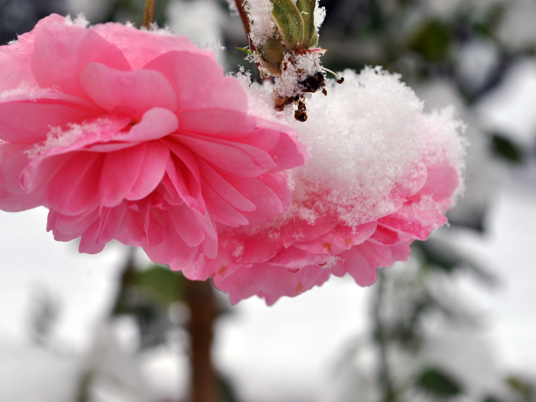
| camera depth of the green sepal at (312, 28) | 12.7 centimetres |
